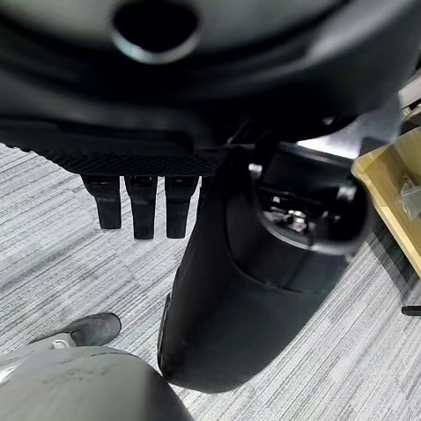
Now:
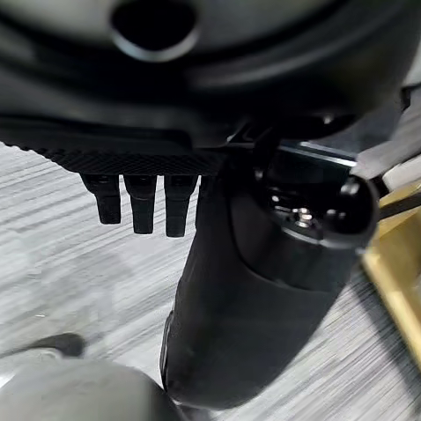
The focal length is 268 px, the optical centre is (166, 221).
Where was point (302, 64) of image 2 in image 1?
on the gripper
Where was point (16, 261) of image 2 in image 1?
[78, 215]
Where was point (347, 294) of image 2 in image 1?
hidden
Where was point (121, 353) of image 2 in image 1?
hidden
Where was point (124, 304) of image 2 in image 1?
[174, 243]
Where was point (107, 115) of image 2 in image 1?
on the gripper
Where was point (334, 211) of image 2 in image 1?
on the gripper
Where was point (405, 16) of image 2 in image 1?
on the gripper
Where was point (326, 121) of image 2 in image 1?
on the gripper
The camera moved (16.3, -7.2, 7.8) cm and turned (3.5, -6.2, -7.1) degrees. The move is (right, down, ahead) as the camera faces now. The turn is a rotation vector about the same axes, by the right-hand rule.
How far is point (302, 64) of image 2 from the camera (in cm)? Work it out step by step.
Same point in image 1: it moves with the camera, so can't triangulate
Depth ≈ 4.4 cm
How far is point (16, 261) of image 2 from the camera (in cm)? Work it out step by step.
Same point in image 1: (78, 215)
Lens distortion: small
With the camera's turn undone = (78, 215) rotated by (-3.5, 6.2, 7.1) degrees = (109, 223)
Parallax in x = 109 − 16 = 93 px
Pixels from centre = 109 − 166 = -57 px
Depth = (focal length × move right − pixels from centre × move ahead) / parallax = (268 × 16.3 − (-57) × 7.8) / 93 = (4368.4 − (-444.6)) / 93 = 4813 / 93 = 51.8 cm
